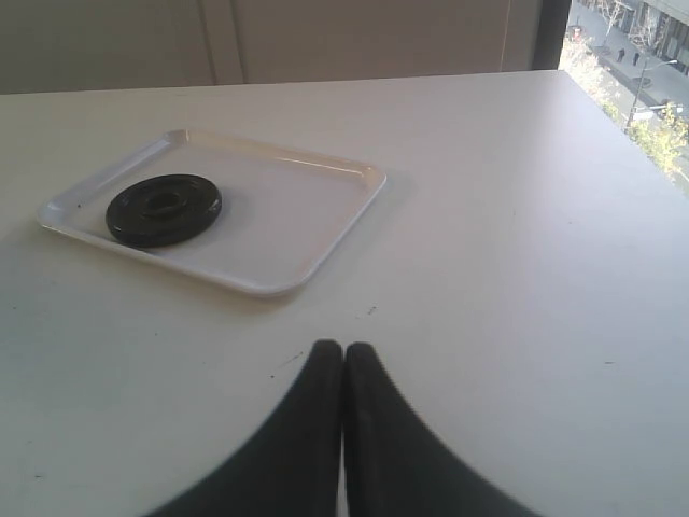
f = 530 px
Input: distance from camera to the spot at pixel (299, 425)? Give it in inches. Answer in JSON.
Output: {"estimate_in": 3}
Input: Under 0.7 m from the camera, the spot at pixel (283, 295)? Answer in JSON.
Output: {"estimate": true}
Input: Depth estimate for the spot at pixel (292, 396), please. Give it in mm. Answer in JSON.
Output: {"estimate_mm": 88}
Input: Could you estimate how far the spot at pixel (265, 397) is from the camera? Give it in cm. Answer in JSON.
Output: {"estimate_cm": 31}
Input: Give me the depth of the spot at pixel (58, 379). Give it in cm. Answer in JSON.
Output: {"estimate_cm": 33}
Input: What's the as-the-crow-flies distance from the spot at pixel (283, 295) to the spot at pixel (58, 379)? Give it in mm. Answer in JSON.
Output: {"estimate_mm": 149}
